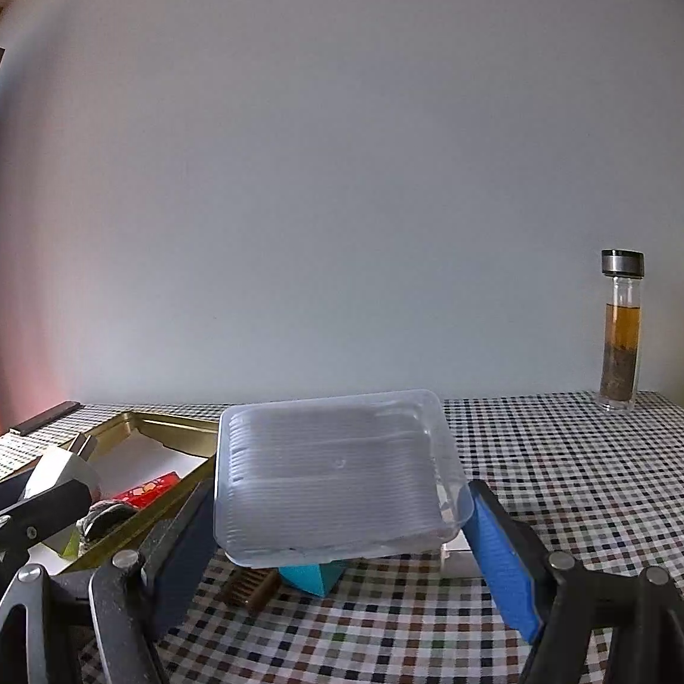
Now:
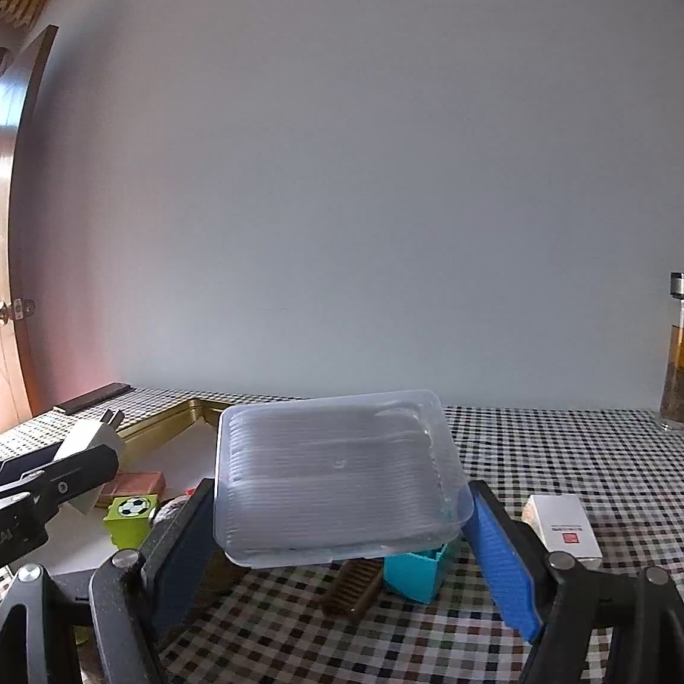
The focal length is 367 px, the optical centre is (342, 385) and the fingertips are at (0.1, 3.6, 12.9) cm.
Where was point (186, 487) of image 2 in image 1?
[120, 495]
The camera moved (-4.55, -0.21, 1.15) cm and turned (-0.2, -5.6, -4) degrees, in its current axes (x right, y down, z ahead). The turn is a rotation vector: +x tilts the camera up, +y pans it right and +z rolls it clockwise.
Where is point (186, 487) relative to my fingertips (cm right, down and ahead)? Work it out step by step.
Match in image 1: (120, 495)
Lens distortion: too large to triangulate
Estimated depth ≈ 28.2 cm
Right of the camera ≈ -13.2 cm
Down from the camera ≈ 8.6 cm
Offset = (right, down, depth) − fingertips = (-13.2, 8.6, 28.2) − (0.1, 3.6, 12.9) = (-13.3, 5.0, 15.3) cm
Between the fingers? no
